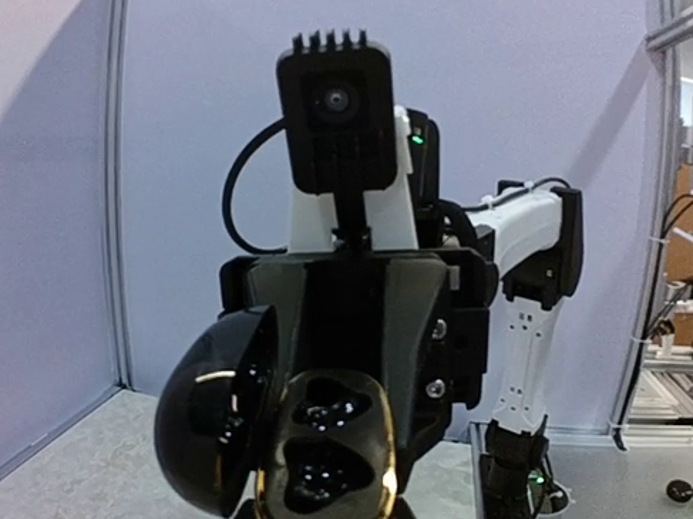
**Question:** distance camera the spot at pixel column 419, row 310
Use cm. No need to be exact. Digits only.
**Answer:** 14

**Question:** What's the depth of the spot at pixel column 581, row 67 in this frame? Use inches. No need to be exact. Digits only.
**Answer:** 28

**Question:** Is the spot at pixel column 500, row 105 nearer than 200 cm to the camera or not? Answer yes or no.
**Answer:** yes

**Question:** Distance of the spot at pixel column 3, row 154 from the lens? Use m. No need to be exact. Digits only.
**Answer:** 0.61

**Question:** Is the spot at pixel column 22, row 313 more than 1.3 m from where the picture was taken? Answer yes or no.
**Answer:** no

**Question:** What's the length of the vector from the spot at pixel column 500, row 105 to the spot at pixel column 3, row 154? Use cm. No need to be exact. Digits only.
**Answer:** 80

